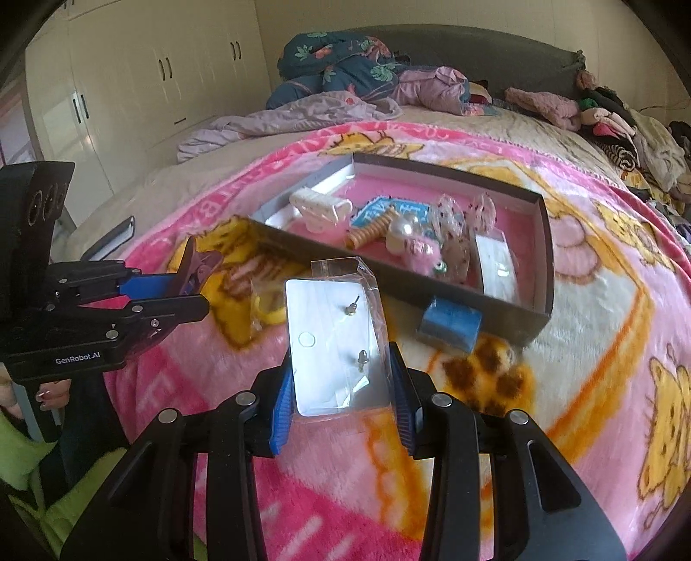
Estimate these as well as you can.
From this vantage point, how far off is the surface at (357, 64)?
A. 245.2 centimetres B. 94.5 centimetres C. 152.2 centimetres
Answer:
B. 94.5 centimetres
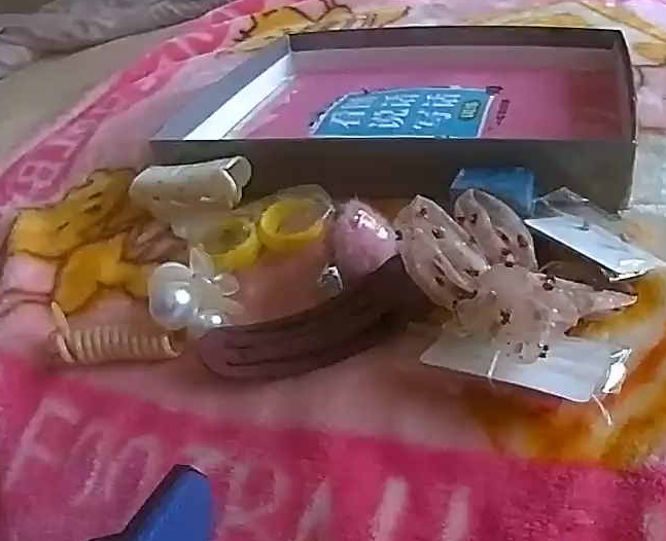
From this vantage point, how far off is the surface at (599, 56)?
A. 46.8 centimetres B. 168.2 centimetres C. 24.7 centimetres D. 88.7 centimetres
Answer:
A. 46.8 centimetres
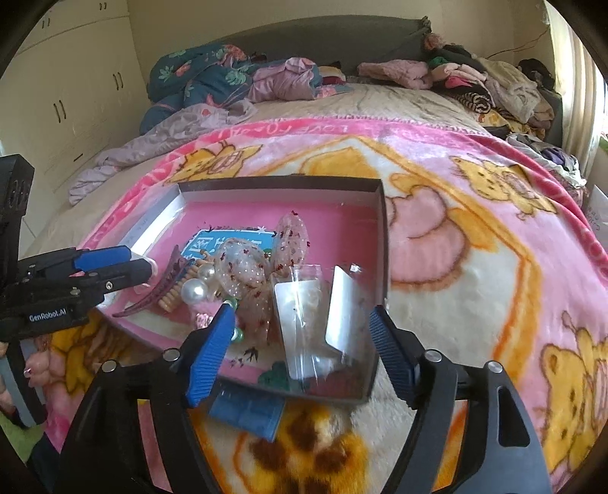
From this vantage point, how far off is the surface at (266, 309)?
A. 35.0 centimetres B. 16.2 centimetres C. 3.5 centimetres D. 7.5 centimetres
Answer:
B. 16.2 centimetres
